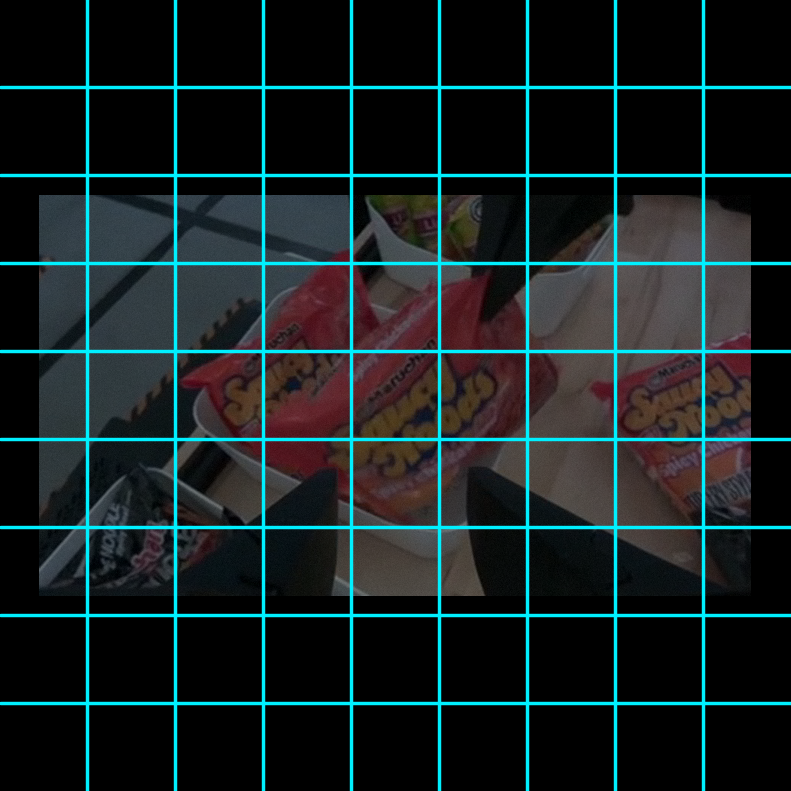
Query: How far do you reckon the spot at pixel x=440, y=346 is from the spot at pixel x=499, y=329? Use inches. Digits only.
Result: 1.3
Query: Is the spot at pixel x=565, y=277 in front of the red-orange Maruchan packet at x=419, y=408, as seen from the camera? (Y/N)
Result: N
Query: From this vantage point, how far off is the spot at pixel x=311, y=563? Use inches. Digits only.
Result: 2.9
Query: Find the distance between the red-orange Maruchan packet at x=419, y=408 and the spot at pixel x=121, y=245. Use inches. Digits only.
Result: 82.5
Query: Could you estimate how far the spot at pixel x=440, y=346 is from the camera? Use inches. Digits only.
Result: 9.0
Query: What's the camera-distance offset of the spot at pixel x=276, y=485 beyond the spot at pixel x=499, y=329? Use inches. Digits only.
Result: 4.6
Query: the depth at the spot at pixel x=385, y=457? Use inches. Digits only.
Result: 9.7
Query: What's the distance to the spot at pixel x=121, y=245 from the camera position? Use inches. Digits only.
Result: 74.9
